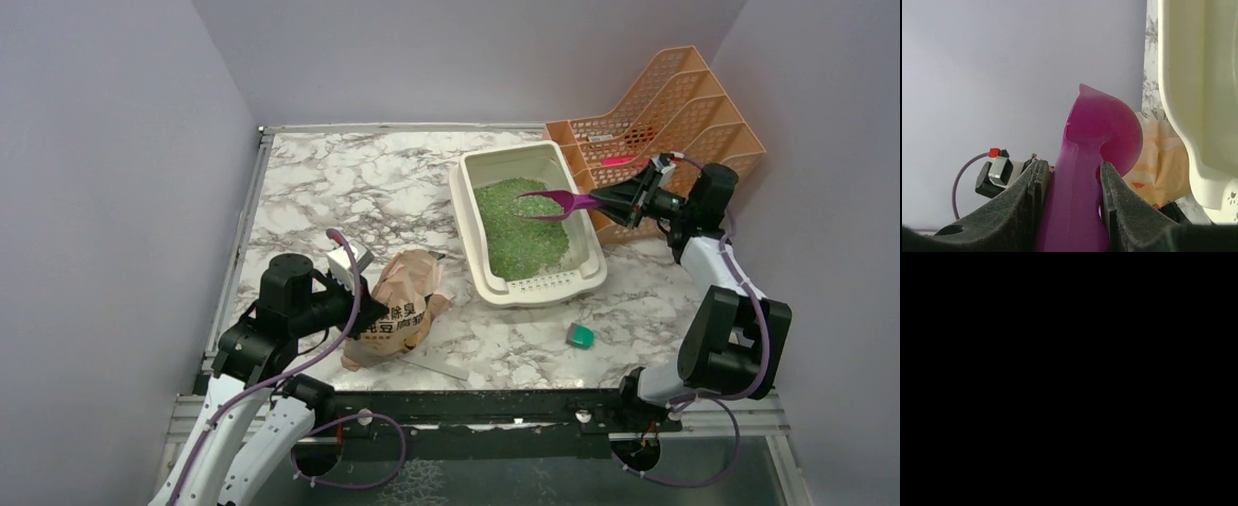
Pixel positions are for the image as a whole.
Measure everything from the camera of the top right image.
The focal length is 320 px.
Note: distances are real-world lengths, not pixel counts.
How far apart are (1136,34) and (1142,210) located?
0.890 m

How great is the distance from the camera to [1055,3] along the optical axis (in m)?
0.879

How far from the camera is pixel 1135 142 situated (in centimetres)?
18.5

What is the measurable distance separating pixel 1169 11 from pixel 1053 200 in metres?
0.281

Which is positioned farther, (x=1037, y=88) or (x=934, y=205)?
(x=934, y=205)

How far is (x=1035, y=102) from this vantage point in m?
0.955

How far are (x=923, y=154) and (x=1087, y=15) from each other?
2.121 ft

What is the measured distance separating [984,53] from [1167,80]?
2.266 feet

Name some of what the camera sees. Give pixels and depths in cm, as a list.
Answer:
- scoop [1100, 127]: 17.7 cm

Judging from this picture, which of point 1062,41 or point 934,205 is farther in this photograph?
point 934,205

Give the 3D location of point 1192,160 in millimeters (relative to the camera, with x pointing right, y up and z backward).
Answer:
(139, -39, -350)

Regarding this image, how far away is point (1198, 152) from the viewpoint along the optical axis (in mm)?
346

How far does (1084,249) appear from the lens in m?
0.094

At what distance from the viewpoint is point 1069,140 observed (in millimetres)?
167

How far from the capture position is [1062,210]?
11.0 centimetres

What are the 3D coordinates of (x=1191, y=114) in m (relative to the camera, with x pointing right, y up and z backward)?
(0.137, 0.013, -0.349)

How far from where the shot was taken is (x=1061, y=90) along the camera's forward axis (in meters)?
0.949

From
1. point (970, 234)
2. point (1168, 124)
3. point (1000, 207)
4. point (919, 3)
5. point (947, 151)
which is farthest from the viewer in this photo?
point (947, 151)
